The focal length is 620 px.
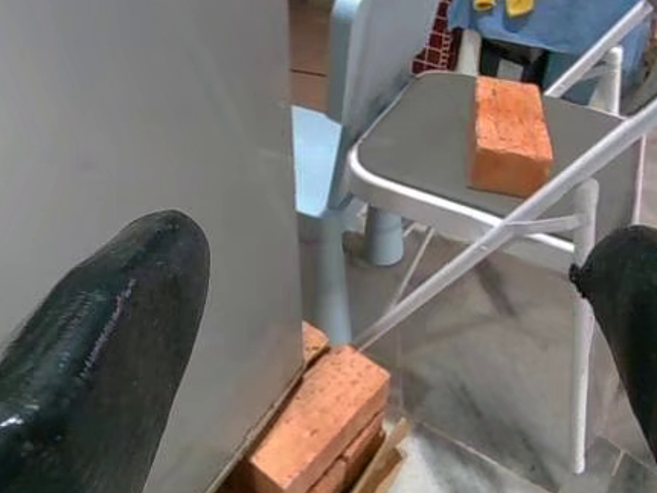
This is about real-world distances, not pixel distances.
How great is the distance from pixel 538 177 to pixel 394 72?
0.266m

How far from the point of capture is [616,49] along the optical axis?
908 millimetres

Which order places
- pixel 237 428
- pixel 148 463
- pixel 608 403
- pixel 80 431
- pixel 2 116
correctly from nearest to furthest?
pixel 80 431 < pixel 148 463 < pixel 2 116 < pixel 237 428 < pixel 608 403

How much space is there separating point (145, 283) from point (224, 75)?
390 millimetres

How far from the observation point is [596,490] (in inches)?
34.83

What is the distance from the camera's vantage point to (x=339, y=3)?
0.656m

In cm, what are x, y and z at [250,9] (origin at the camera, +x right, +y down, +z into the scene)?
(-5.6, -17.1, 43.9)

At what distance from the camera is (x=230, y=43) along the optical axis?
17.12 inches

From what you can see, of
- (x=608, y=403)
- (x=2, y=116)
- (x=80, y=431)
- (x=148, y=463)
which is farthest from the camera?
(x=608, y=403)

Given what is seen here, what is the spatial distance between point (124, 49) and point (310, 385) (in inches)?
20.67

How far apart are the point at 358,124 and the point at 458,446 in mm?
496

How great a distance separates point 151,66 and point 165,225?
0.319 metres

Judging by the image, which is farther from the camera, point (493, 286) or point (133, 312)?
point (493, 286)

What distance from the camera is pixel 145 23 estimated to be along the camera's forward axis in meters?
0.363

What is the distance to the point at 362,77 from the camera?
0.755 m

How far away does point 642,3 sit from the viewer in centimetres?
86.2

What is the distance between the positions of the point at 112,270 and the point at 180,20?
348 mm

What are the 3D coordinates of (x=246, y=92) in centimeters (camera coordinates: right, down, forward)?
(-6.3, -11.8, 47.0)

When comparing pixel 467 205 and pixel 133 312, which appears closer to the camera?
pixel 133 312

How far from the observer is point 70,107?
13.41 inches

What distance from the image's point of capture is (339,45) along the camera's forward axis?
0.686m

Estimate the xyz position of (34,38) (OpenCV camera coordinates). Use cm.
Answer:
(-14.7, -10.4, 30.8)

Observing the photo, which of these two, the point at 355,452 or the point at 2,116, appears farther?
the point at 355,452
